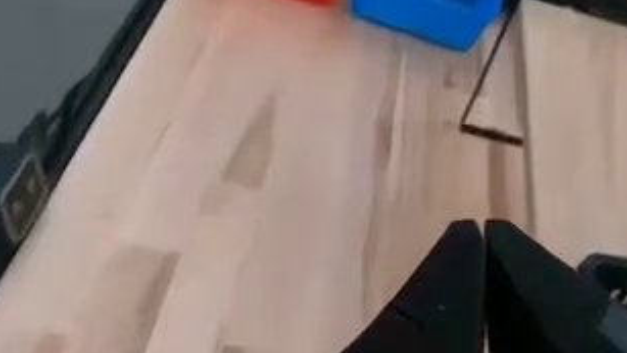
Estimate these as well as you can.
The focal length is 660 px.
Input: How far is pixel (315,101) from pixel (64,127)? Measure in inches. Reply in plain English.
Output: About 7.8 inches apart.
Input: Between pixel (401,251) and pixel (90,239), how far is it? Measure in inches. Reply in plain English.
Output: Straight line: 8.4 inches.
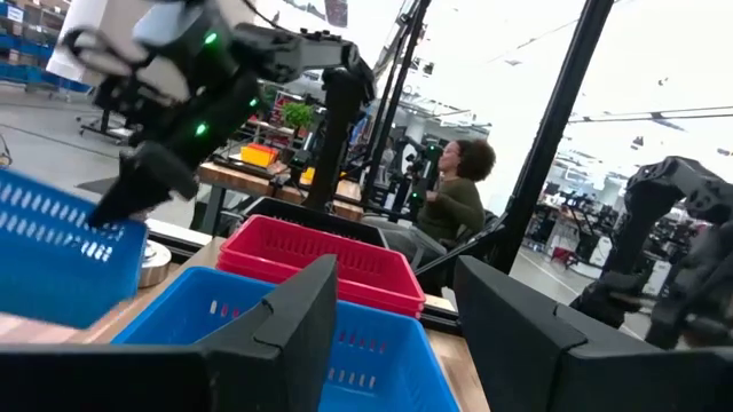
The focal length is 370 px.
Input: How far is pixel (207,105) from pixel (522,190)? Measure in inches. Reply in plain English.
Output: About 22.2 inches apart.
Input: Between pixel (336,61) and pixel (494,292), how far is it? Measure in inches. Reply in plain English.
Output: Straight line: 16.3 inches.
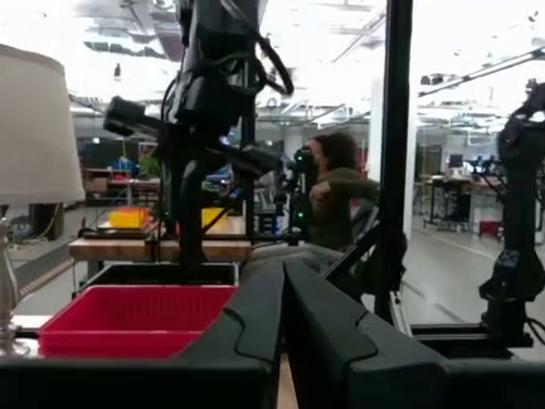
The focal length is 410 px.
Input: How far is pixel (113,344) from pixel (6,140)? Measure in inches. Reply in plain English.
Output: About 14.9 inches apart.
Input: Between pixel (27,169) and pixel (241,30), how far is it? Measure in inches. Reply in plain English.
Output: Straight line: 13.2 inches.
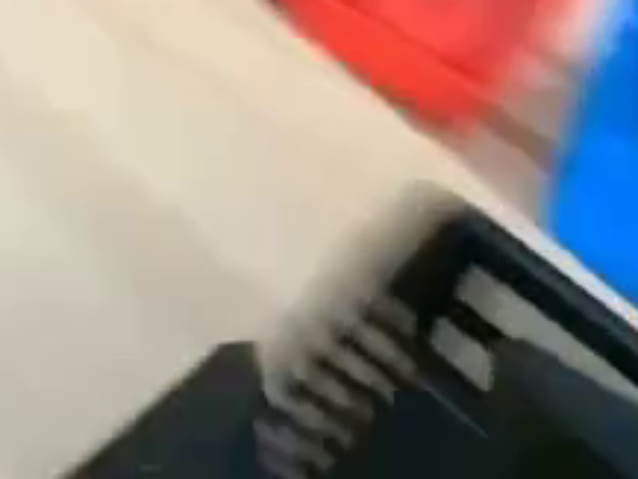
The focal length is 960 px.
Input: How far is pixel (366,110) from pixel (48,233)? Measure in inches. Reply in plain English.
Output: About 3.5 inches apart.
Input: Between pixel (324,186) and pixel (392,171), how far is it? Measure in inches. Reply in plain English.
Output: Straight line: 0.7 inches.
